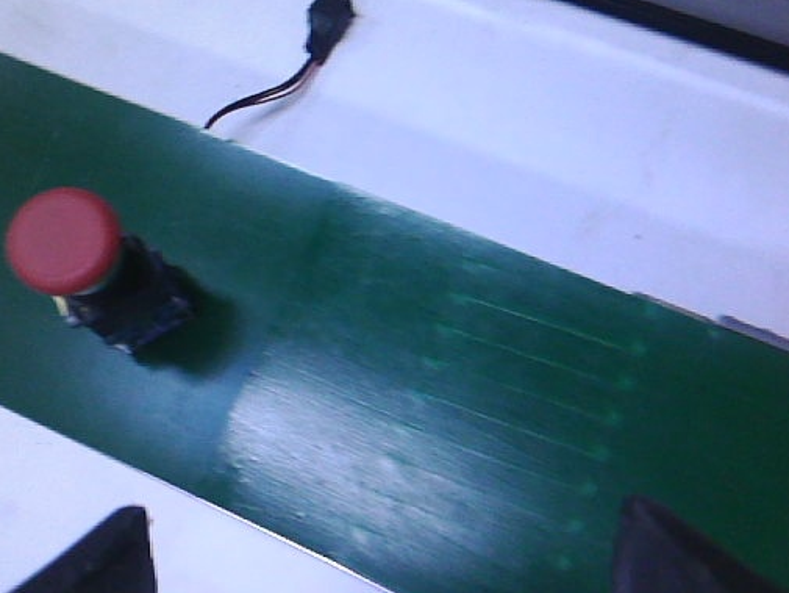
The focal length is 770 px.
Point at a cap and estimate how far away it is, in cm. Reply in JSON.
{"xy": [63, 235], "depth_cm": 26.4}
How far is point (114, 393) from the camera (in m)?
0.32
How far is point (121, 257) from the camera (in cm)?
27.5
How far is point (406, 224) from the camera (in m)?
0.33
